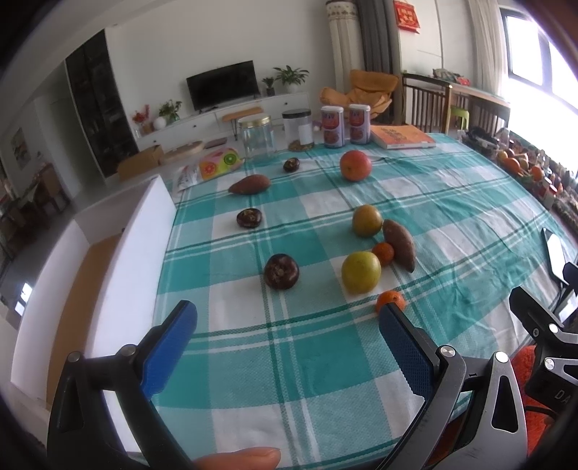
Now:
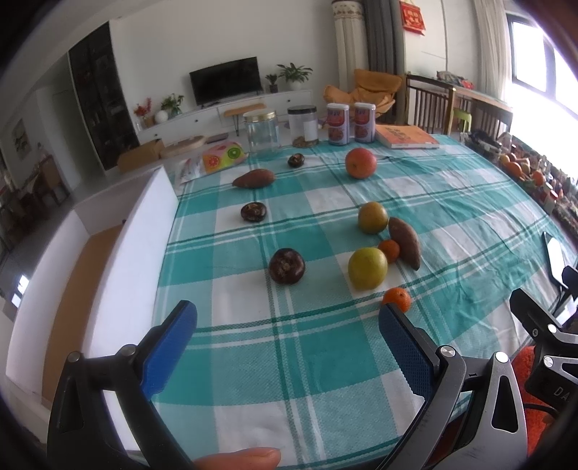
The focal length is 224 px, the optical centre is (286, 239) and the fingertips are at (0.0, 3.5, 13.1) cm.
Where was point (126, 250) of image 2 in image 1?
[126, 258]
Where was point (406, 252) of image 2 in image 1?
[401, 255]
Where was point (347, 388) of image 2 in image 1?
[341, 391]
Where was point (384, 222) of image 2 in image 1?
[378, 224]
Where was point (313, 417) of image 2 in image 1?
[307, 420]
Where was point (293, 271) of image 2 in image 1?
[287, 276]
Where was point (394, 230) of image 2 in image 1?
[388, 233]
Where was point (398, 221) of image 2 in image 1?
[393, 223]
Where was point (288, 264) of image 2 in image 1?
[282, 270]
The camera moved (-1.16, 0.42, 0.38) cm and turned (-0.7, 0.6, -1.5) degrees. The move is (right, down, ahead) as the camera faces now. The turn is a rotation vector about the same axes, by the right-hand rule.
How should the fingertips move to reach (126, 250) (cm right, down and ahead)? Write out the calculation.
Match in image 1: (126, 258)
Lens distortion: too large to triangulate
Estimated depth ≈ 23.8 cm
Right of the camera ≈ -20.8 cm
Down from the camera ≈ 1.5 cm
From the fingertips = (right, down, depth) - fingertips = (-20.8, 1.5, 23.8) - (0.0, 3.5, 13.1) = (-20.8, -2.0, 10.7) cm
Between the fingers? no
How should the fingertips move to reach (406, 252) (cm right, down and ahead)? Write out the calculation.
Match in image 1: (401, 255)
Lens distortion: too large to triangulate
Estimated depth ≈ 27.2 cm
Right of the camera ≈ 16.4 cm
Down from the camera ≈ 1.9 cm
From the fingertips = (right, down, depth) - fingertips = (16.4, 1.9, 27.2) - (0.0, 3.5, 13.1) = (16.4, -1.6, 14.1) cm
Between the fingers? no
